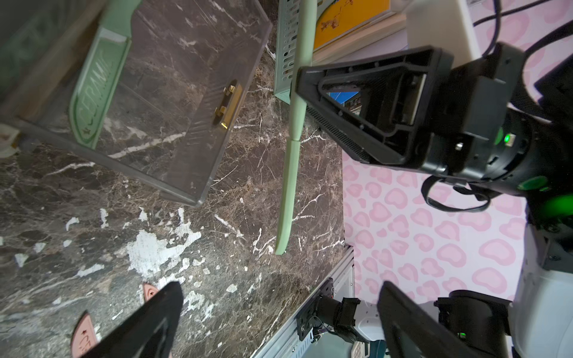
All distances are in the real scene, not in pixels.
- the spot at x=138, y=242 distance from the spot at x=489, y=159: 0.32 m.
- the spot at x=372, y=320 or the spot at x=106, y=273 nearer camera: The spot at x=106, y=273.
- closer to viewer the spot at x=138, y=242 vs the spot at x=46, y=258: The spot at x=46, y=258.
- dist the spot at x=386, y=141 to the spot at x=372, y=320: 0.49 m.
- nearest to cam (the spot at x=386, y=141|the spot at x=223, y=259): The spot at x=386, y=141.
